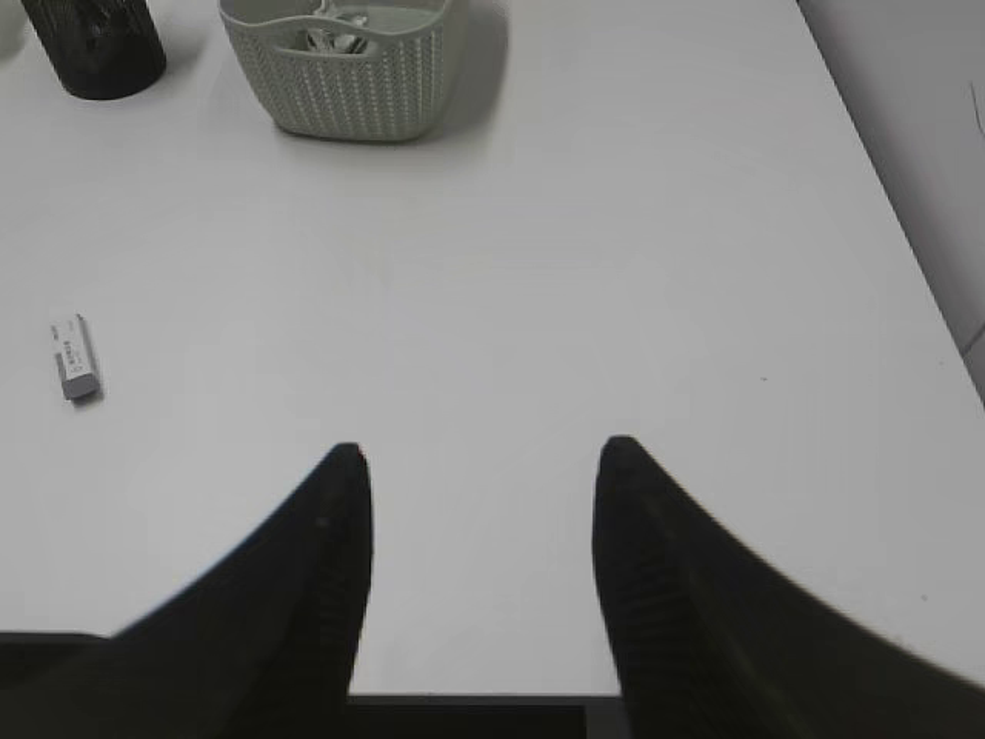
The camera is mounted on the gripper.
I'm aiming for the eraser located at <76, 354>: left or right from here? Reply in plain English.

To reach the eraser located at <76, 354>, the hand has to go left.

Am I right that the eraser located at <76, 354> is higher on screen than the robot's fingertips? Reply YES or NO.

YES.

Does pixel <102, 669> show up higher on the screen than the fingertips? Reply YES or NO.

NO.

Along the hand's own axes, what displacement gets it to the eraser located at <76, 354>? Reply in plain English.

The fingertips will meet the eraser located at <76, 354> after a gripper-frame move of 0.213 m left, 0.099 m down and 0.269 m forward.

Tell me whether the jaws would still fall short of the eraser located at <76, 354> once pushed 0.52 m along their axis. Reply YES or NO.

NO

